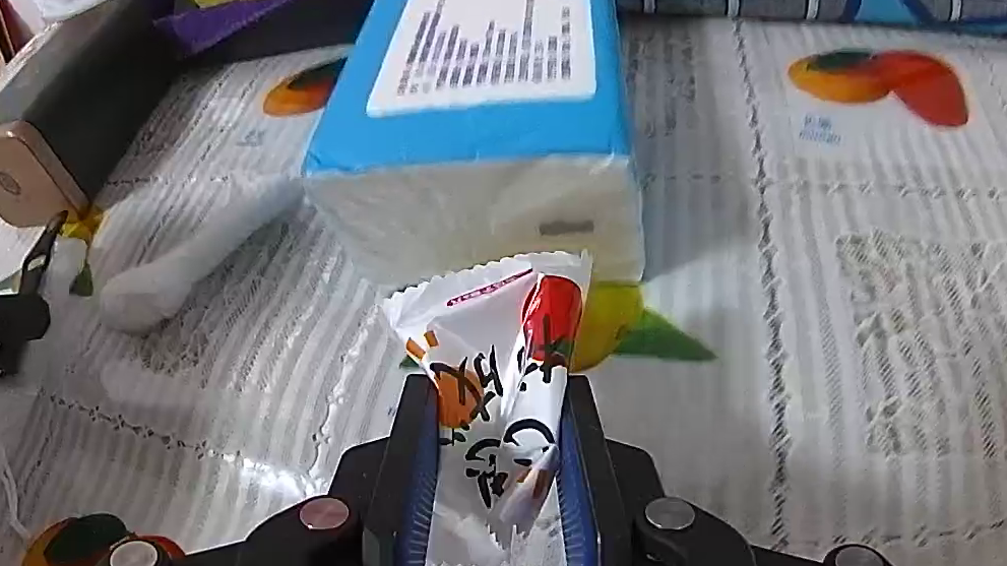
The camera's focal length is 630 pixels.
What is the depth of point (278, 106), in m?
0.292
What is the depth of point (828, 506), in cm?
12.9
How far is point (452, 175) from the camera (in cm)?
15.7
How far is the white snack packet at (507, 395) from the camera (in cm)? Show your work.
Real size ~ 5.2 cm
Endpoints: (483, 266), (531, 524)
Size in pixels = sqrt((531 - 483)**2 + (524 - 266)**2) = 262 px
Distance from the camera = focal length * real size / size in pixels = 630 * 5.2 / 262 = 12.5 cm
